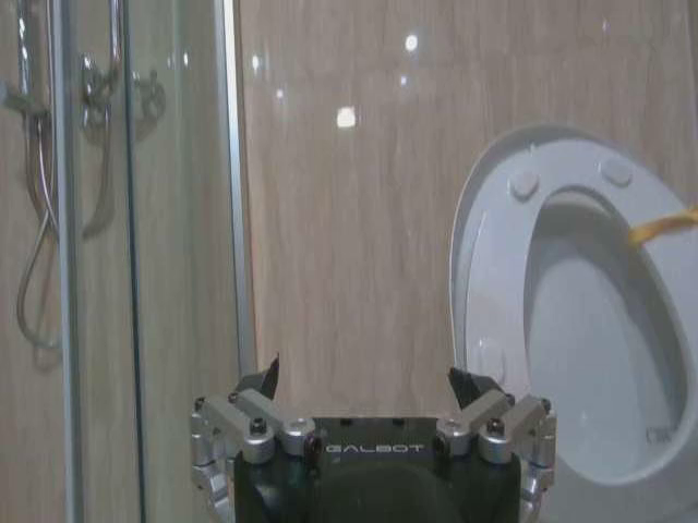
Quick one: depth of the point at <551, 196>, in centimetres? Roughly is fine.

52

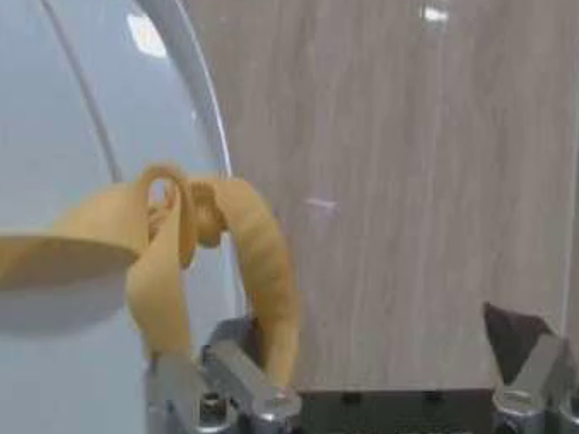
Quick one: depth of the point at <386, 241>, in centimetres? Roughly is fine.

56

